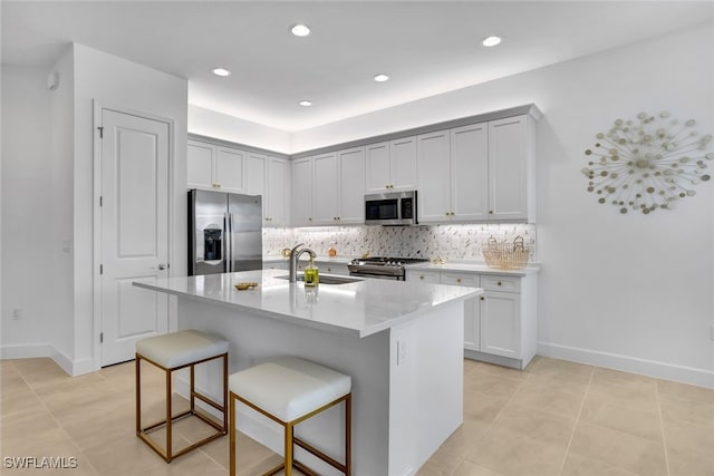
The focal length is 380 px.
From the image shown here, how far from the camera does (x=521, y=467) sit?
197 cm

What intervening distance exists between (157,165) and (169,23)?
1.40 m

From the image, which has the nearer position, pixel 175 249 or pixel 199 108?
pixel 175 249

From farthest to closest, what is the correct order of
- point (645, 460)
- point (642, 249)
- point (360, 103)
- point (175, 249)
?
point (360, 103) > point (175, 249) > point (642, 249) > point (645, 460)

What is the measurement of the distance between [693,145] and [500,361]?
240 centimetres

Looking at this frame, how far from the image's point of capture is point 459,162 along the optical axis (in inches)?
157

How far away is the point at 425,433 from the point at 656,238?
2726 mm

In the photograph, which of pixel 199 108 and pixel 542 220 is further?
pixel 199 108

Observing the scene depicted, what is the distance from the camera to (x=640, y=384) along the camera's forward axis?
10.1 ft

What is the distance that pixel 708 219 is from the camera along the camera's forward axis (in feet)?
9.94

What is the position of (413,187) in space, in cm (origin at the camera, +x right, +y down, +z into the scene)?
(65, -58, 436)

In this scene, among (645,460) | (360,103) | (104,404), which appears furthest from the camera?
(360,103)

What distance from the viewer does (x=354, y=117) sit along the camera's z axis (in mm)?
5461

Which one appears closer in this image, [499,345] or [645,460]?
[645,460]

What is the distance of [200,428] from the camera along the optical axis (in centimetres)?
238

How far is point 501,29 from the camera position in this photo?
3.10m

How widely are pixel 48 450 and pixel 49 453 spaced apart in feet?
0.10

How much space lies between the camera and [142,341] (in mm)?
2270

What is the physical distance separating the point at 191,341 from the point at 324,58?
9.17 feet

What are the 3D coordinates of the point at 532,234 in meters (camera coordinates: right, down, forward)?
(1.80, -0.03, 3.89)

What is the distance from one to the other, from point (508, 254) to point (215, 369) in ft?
9.07

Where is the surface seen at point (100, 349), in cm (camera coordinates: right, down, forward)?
(-232, 101, 345)

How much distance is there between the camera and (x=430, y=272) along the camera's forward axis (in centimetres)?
394
